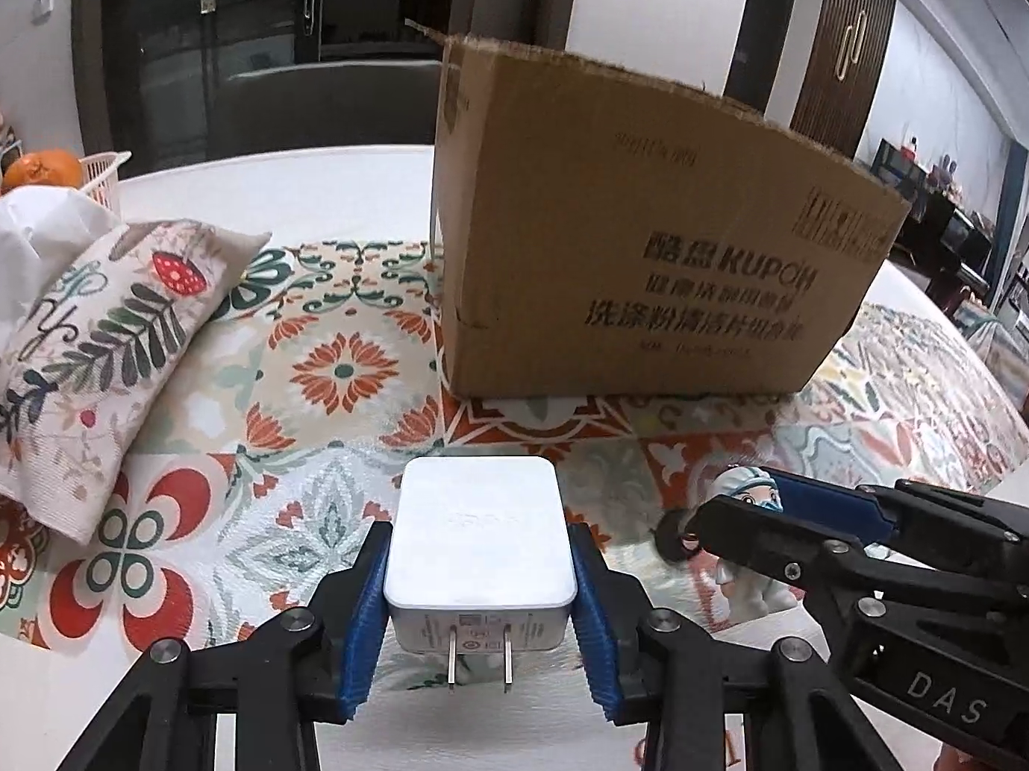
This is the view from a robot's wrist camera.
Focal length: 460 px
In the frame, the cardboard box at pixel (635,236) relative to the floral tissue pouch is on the right.
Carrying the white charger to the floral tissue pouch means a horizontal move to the left in the frame.
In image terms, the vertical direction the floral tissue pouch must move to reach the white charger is down.
